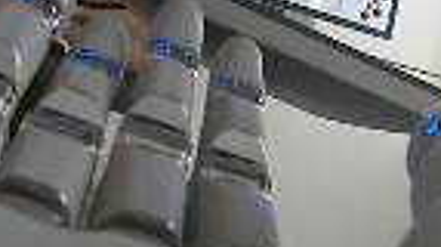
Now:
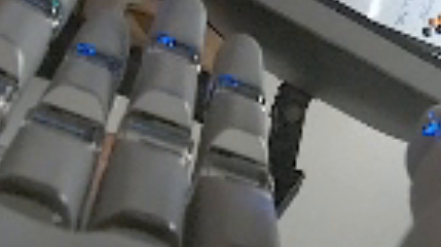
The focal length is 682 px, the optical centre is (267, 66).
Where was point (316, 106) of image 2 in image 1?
[264, 95]
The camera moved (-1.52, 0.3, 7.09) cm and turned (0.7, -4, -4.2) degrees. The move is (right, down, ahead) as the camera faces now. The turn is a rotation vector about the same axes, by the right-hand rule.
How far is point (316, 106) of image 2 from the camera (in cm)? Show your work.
In image 1: (264, 95)
Lens distortion: small
With the camera's turn undone = (264, 95) rotated by (-0.7, 4, 4.2) degrees = (309, 105)
Shift in x = 309 - 316 = -7 px, too small to triangulate
Estimated depth ≈ 212.6 cm
